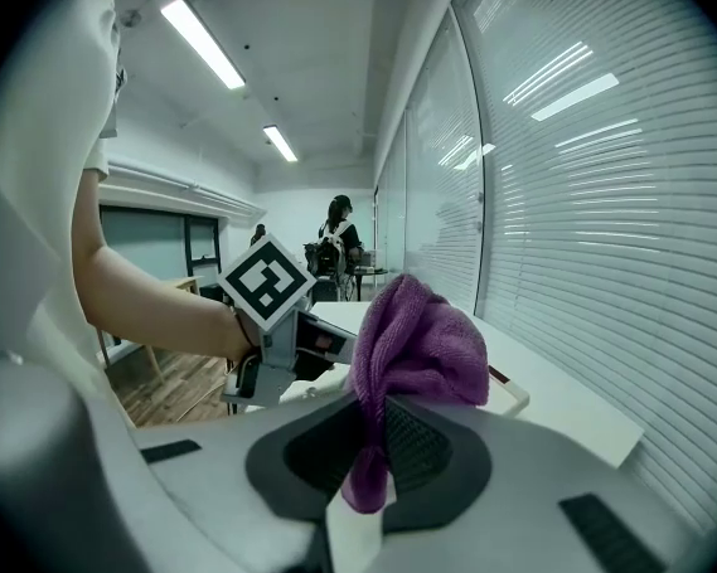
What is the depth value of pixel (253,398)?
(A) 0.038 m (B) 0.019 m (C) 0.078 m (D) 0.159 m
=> D
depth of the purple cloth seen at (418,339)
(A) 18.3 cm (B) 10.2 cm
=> B
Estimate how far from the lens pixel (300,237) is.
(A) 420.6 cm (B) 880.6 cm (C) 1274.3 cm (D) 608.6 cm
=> A
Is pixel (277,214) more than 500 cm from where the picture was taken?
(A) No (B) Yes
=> A
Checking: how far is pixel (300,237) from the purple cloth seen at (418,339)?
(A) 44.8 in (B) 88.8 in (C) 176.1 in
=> C
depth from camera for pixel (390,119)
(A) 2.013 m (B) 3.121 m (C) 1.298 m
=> A
